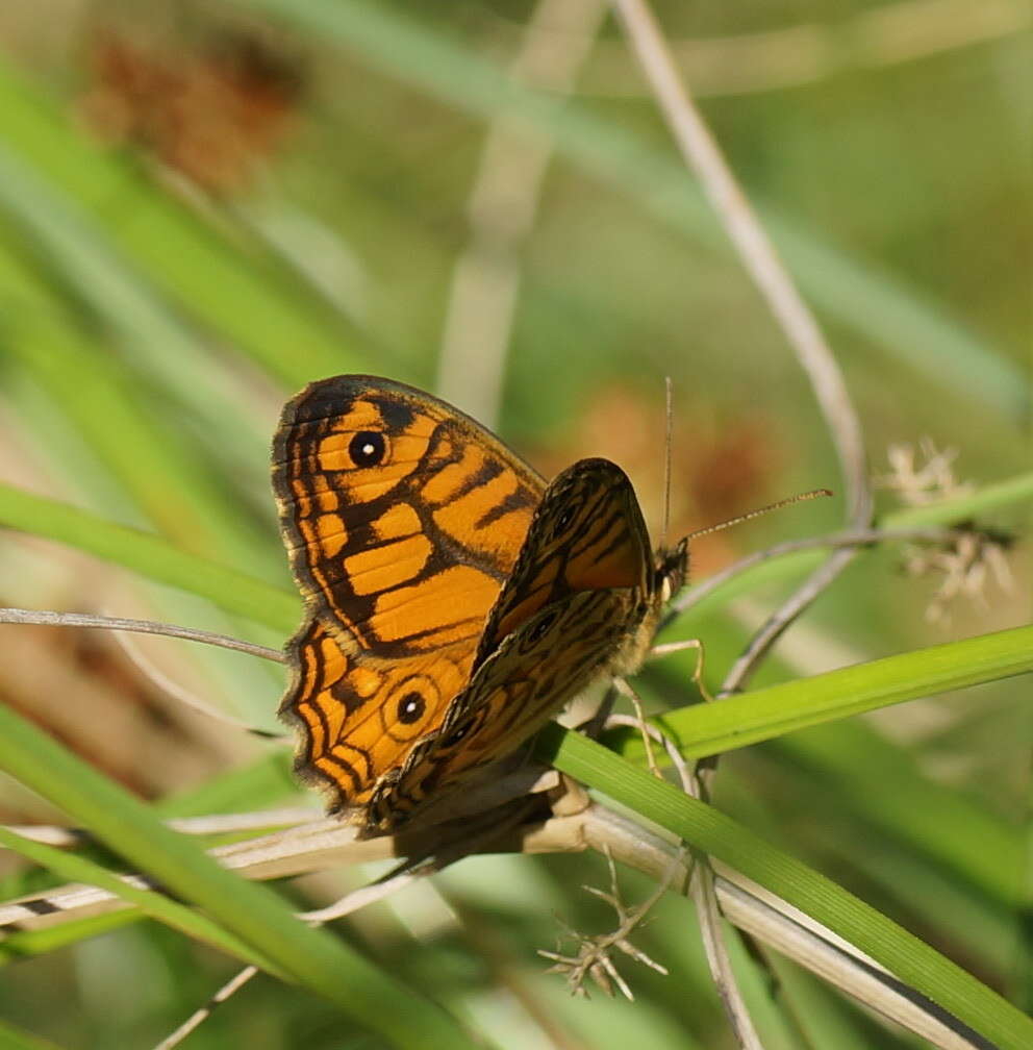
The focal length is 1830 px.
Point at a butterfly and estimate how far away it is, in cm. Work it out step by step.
Pixel: (445, 593)
Edge pixels: (429, 806), (451, 406)
Span in the image = sqrt((451 - 429)**2 + (806 - 406)**2) = 401 px
Real span ~ 2.7 cm
Depth = focal length * real span / span in the image = 1830 * 2.7 / 401 = 12.3 cm
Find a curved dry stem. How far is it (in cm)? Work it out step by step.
Pixel: (797, 547)
Edge pixels: (671, 604), (956, 530)
Span in the image = sqrt((956 - 671)**2 + (604 - 530)**2) = 294 px
Real span ~ 2.1 cm
Depth = focal length * real span / span in the image = 1830 * 2.1 / 294 = 13.1 cm
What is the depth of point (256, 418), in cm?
17.1
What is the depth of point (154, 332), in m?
0.17
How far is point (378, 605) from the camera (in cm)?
12.3
